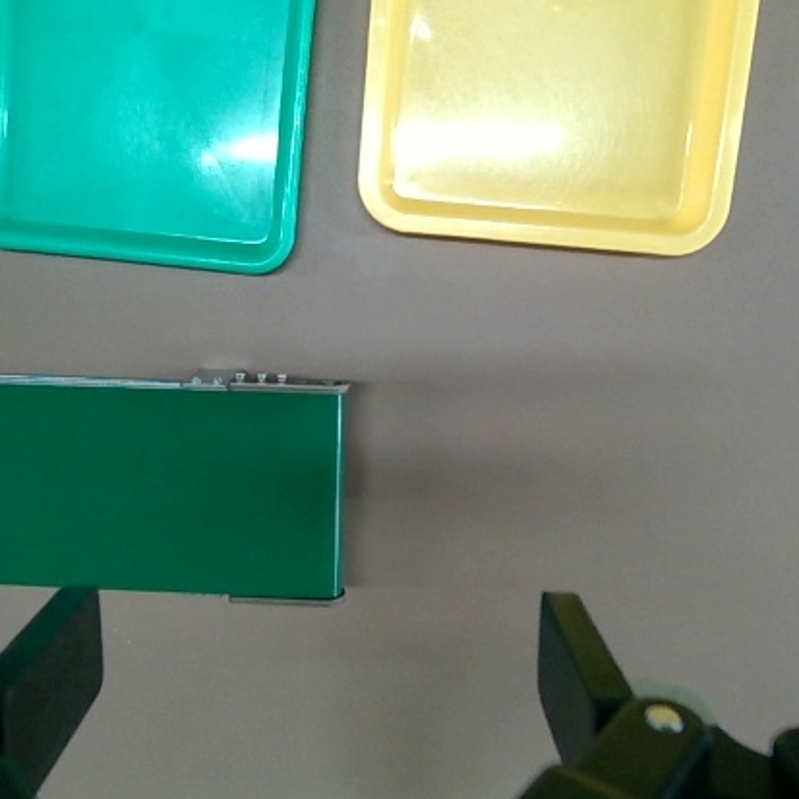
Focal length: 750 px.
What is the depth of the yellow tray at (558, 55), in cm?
52.6
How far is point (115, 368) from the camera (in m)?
0.59
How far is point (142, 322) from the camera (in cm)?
58.0
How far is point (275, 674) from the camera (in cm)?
61.5
